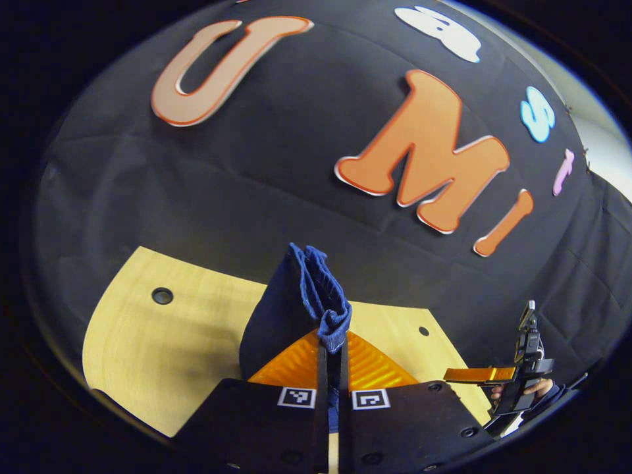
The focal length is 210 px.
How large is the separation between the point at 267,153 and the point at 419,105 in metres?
0.294

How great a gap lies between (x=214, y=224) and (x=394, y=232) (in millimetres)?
411

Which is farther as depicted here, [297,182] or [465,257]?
[465,257]

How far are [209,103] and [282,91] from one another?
0.128m

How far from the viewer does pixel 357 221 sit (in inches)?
17.45

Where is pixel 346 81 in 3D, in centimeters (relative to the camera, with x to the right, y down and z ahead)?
(4.2, -28.9, 25.3)

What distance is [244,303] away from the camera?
0.540m

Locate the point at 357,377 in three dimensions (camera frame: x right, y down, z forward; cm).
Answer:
(1.7, 7.2, 7.4)

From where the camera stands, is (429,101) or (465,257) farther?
(465,257)

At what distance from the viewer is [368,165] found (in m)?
0.360

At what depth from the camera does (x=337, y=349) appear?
0.108m

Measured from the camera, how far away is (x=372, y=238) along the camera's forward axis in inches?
18.85

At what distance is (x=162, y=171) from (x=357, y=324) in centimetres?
68.4

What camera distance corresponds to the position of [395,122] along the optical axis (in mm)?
304

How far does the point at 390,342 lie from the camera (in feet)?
1.865

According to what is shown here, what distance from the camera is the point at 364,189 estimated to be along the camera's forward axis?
1.290 feet

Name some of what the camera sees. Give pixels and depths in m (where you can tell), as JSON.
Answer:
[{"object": "pale wooden worktop", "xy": [178, 342], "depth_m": 0.361}, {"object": "jeans", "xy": [303, 297]}]

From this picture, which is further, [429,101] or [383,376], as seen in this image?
[429,101]
